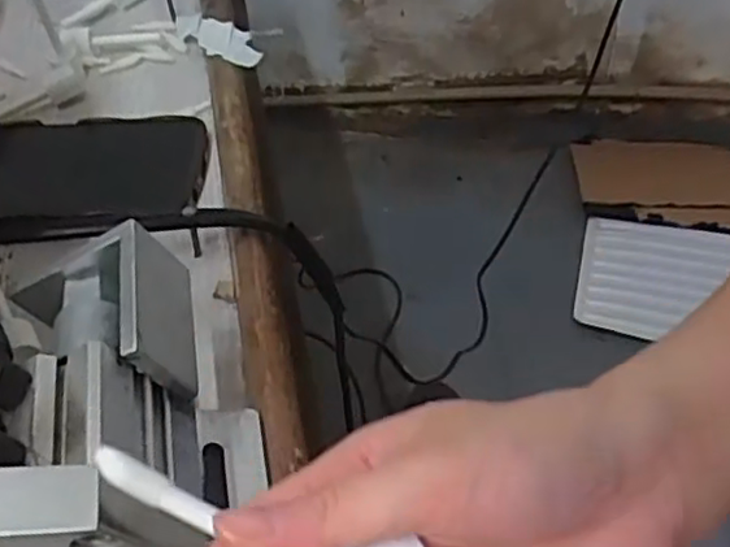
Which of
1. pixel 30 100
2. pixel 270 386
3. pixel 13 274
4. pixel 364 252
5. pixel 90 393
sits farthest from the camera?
pixel 364 252

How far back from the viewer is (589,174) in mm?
1565

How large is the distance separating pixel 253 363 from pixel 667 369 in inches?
7.18

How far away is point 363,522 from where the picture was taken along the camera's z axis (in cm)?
20.2

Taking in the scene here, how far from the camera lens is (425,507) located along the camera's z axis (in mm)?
204

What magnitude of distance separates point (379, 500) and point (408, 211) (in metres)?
1.378

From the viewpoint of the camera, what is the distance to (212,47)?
0.531 m

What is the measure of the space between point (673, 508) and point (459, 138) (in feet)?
4.677

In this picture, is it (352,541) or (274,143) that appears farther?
(274,143)

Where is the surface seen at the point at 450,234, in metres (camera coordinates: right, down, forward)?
(0.156, -0.071, 1.523)

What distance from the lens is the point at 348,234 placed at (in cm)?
149.8

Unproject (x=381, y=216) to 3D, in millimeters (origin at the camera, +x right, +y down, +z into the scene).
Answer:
(30, -107, 1552)

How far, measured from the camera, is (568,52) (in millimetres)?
1474

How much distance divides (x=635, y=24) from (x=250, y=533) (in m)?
1.329

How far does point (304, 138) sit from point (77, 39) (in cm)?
103.7

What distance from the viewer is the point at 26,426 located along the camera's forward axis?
246 millimetres

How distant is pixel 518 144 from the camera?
1.592m

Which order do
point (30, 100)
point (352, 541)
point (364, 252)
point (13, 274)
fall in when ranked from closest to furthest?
point (352, 541) → point (13, 274) → point (30, 100) → point (364, 252)

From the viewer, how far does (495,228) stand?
4.969 feet

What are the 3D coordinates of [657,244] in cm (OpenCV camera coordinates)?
(49.1, -4.7, 139.3)

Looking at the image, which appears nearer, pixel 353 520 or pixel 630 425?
pixel 353 520

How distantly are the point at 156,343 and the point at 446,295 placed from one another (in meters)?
1.162
